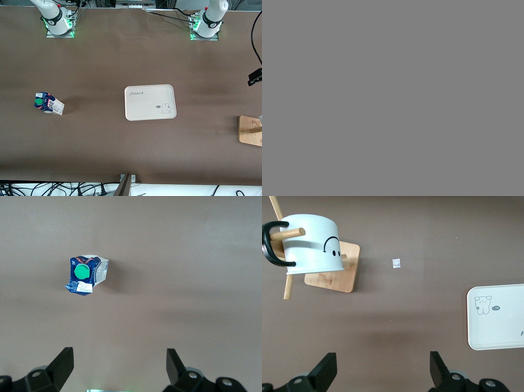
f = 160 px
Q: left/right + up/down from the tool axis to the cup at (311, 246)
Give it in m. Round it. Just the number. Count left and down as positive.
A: 0.12, -0.13
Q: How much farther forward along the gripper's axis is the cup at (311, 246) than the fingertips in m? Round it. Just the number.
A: 0.09
